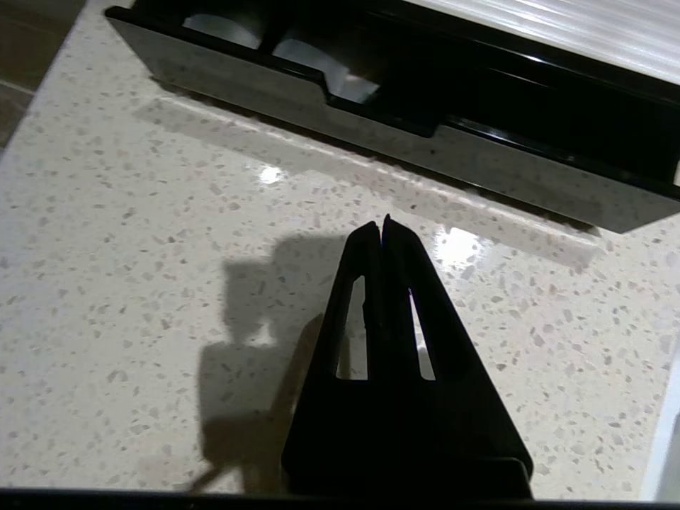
Input: Tell me the distance between the camera and the box @ (x=427, y=134). I need it in cm.
Output: 16.8 cm.
Input: What's the camera depth reading for pixel (x=236, y=200)? I need it in cm.
Output: 20.8 cm.
Input: what is distance of pixel (x=363, y=44) to the camera
I need it in cm.
Output: 17.2 cm.
Input: From pixel (x=196, y=469), how far is the box @ (x=427, y=134)? I need it in cm.
Output: 15.9 cm.
